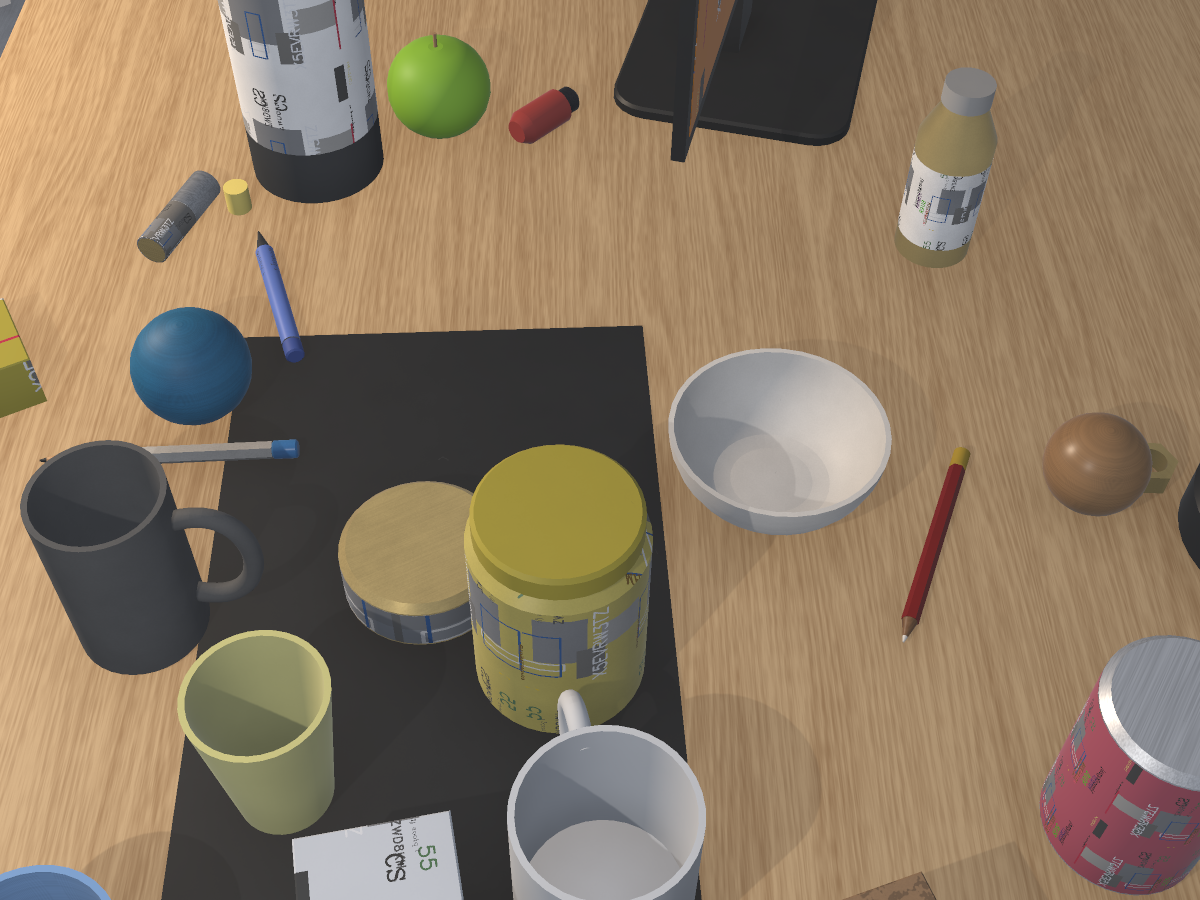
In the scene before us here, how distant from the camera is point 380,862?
0.590 m

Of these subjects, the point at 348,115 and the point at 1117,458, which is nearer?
the point at 1117,458

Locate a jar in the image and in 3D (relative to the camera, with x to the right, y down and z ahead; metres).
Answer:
[558,583], at (-0.018, 0.056, 0.614)

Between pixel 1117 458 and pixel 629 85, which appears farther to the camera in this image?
pixel 629 85

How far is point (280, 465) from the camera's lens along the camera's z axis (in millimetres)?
818

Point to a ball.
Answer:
[1097, 464]

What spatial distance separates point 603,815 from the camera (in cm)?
67.4

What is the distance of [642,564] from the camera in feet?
2.106

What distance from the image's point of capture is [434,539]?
74.2cm

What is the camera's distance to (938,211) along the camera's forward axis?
899mm

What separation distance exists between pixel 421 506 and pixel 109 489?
15.4 centimetres

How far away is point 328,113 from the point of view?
916mm

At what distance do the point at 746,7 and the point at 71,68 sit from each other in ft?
1.622

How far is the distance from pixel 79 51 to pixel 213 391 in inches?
16.44

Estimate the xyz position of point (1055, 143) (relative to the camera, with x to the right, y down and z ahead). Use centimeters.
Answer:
(31.9, -21.5, 101.7)

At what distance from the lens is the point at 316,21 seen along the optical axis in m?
0.866

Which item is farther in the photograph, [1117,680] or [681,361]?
[681,361]

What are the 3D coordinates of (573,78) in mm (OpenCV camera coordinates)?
(-19, -271, 1059)

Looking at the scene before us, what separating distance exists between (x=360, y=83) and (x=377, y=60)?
15.8 centimetres
